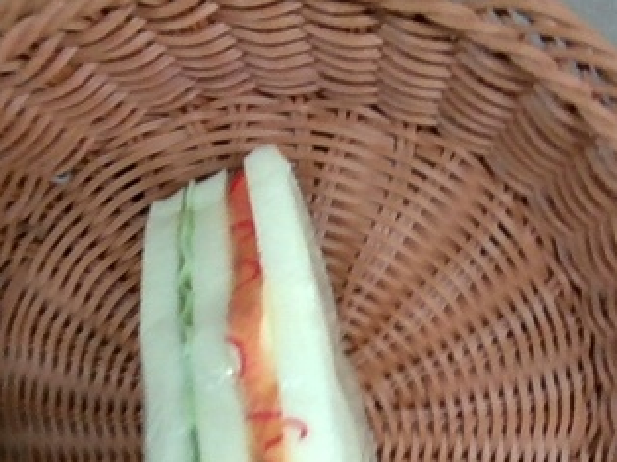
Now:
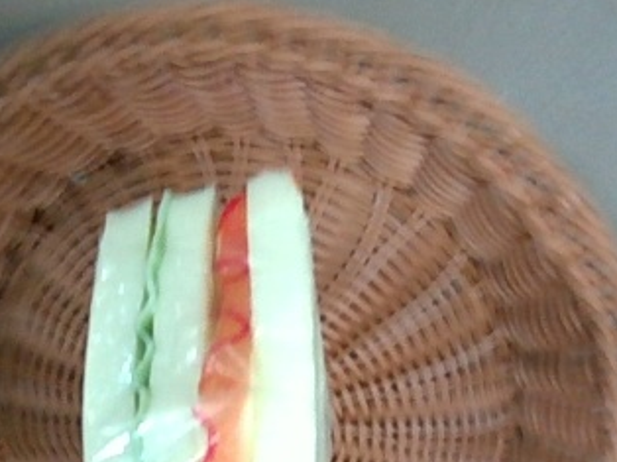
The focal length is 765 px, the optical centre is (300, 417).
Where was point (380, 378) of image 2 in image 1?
[432, 350]
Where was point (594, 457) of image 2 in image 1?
out of view
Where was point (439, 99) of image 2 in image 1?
out of view
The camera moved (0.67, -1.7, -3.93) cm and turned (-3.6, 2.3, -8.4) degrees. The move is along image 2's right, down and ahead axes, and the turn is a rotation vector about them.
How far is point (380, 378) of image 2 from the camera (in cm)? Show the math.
Match in image 1: (432, 350)
Lens distortion: small
Without the rotation = (432, 350) rotated by (3.6, -2.3, 8.4) degrees = (413, 320)
Shift in y = 320 - 378 = -58 px
Pixels from centre = 320 - 417 = -97 px
Depth = (focal length * move down - pixels from centre * move ahead) / shift = (765 * (-1.7) - (-97) * (-3.93)) / (-58) = (-1300.5 - 381.21) / (-58) = -1681.71 / (-58) = 29.0 cm
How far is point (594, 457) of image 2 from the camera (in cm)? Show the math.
Match in image 1: out of view, so can't triangulate
Depth by eye ≈ 26.0 cm
